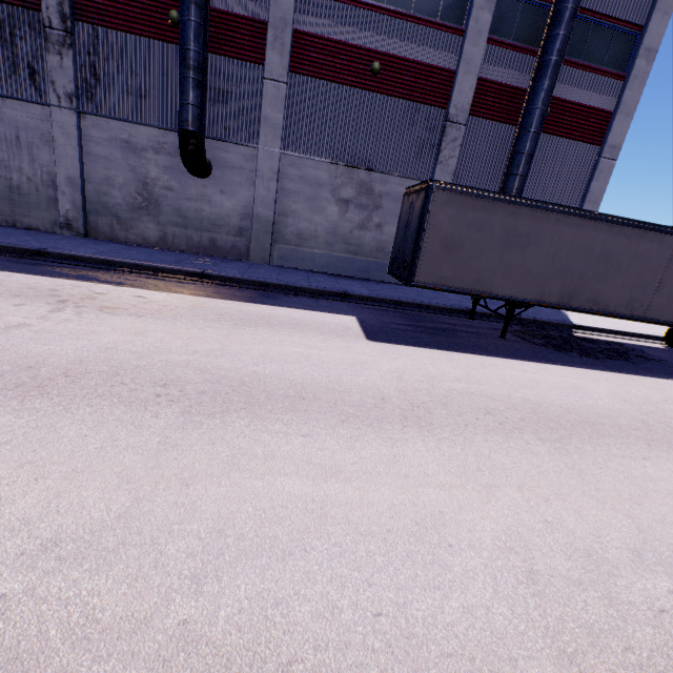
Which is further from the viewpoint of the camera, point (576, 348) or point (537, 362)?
point (576, 348)

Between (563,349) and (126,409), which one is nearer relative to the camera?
(126,409)

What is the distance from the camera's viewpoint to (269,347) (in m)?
6.71

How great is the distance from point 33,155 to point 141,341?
14.1 meters

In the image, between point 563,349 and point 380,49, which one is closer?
point 563,349

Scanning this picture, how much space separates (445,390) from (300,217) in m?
12.2

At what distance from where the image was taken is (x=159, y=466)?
3.28 metres

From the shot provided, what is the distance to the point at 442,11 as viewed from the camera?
13.9 m

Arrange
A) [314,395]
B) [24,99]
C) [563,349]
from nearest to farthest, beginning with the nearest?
1. [314,395]
2. [563,349]
3. [24,99]

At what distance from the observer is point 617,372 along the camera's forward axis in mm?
9047

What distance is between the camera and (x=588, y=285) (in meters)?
10.1

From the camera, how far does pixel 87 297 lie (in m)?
7.88

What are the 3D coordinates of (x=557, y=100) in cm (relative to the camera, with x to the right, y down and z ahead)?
(1013, -1081, 1541)

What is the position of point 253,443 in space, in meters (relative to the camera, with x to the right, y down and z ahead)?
(-0.94, 1.22, 3.84)

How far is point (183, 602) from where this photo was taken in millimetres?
2201

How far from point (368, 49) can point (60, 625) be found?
1835cm

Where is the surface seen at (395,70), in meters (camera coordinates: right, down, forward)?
(2.53, -11.29, 14.31)

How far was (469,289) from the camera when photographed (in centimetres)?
989

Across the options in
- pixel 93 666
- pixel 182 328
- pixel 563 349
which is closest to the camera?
pixel 93 666

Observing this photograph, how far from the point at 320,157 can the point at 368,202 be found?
2.93 metres

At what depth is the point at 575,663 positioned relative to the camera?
223cm

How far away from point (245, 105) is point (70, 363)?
13645 mm

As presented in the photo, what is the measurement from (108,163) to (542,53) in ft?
59.8
